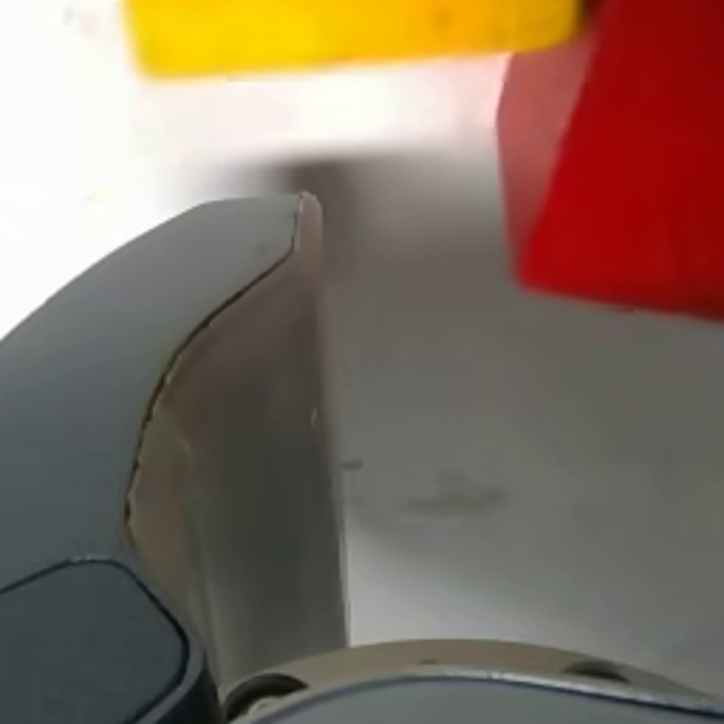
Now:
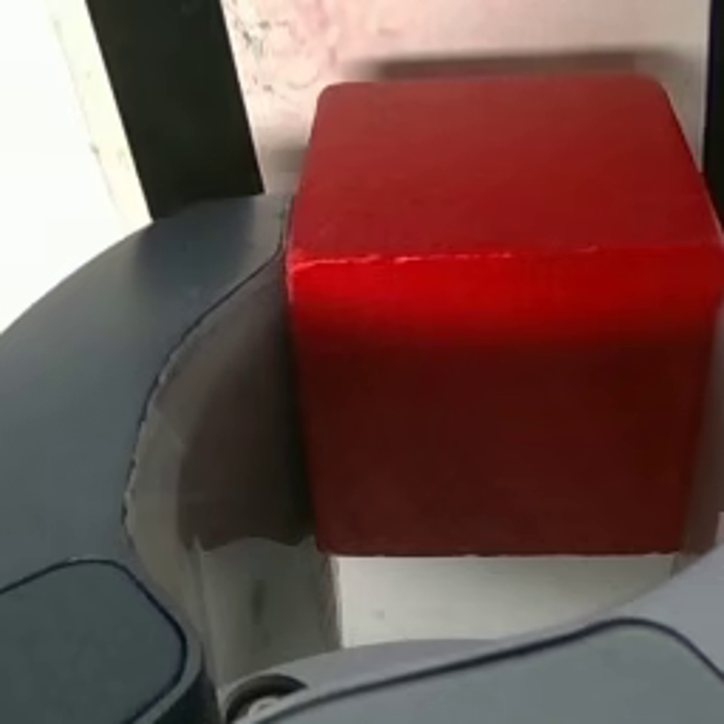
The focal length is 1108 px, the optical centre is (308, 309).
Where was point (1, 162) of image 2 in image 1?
out of view
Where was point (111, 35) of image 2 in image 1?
out of view
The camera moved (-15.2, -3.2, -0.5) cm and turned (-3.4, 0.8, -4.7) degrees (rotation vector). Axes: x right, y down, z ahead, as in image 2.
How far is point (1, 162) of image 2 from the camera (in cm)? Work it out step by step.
Match in image 1: out of view, so can't triangulate
Depth ≈ 16.3 cm
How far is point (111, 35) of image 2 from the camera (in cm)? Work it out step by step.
Match in image 1: out of view, so can't triangulate
Depth ≈ 14.9 cm
